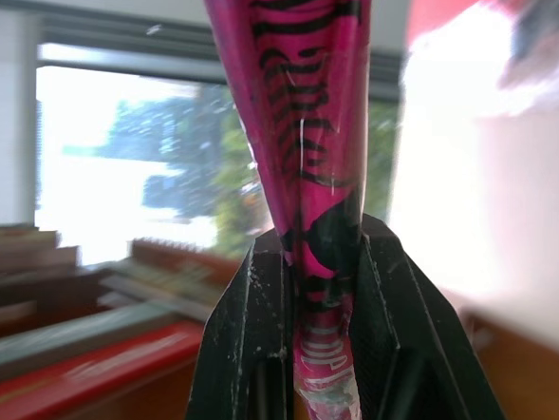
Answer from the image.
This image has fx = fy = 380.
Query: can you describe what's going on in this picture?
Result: a dark two-fingered gripper is holding a shiny pink and black plastic package up close. behind it, out of focus, there's a bright window with greenery outside, plus some brownish and red items on the left. the right side is mostly a blurry pale surface.
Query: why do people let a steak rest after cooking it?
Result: so it keeps its juices
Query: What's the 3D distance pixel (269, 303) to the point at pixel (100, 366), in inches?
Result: 7.1 inches
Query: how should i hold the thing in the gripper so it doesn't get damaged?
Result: gently, without squeezing too hard
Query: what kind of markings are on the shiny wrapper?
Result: it has black, wavy stripe-like markings on a bright pink background.
